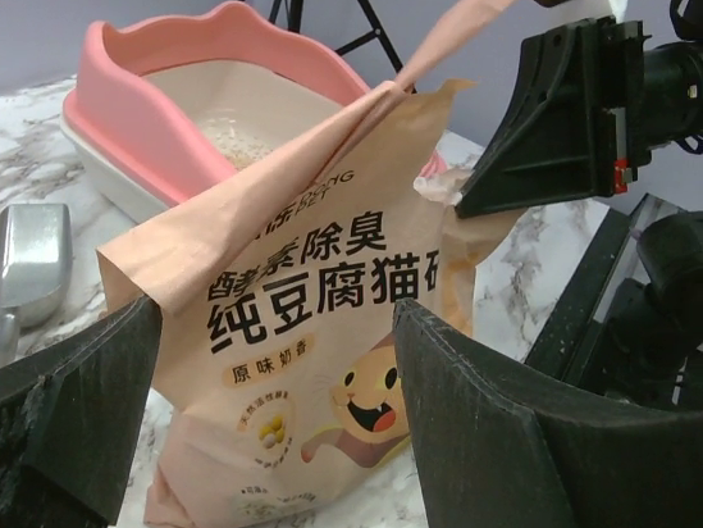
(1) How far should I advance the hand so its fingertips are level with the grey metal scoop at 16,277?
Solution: About 18.2 cm.
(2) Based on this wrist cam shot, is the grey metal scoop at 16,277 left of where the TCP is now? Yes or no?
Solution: Yes.
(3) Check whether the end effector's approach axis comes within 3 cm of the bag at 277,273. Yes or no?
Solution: No.
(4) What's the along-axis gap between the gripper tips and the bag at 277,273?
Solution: About 6.3 cm.
